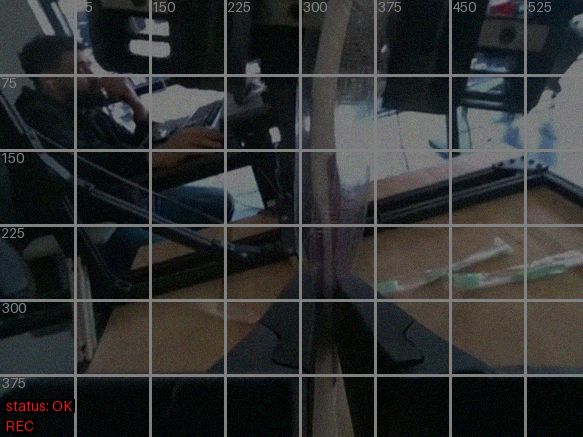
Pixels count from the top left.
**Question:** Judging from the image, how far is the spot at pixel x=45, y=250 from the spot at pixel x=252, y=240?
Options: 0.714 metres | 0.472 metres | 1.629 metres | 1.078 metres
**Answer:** 0.714 metres

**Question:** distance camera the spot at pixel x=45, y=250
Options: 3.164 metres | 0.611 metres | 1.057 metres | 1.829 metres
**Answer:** 1.057 metres

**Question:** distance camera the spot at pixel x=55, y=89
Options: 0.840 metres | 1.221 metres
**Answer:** 1.221 metres

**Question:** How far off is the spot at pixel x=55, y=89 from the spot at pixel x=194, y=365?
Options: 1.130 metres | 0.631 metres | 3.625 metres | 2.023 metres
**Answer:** 1.130 metres

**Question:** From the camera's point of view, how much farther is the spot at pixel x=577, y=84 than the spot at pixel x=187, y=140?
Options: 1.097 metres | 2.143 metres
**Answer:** 2.143 metres

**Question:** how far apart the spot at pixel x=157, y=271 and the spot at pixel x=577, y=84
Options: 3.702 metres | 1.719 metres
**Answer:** 3.702 metres

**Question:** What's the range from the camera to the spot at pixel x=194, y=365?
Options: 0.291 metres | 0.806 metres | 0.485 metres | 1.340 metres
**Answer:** 0.485 metres

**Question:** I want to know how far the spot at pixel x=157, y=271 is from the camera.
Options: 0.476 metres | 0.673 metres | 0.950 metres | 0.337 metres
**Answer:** 0.673 metres

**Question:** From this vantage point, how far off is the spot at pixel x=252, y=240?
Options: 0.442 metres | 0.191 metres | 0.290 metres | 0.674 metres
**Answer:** 0.674 metres

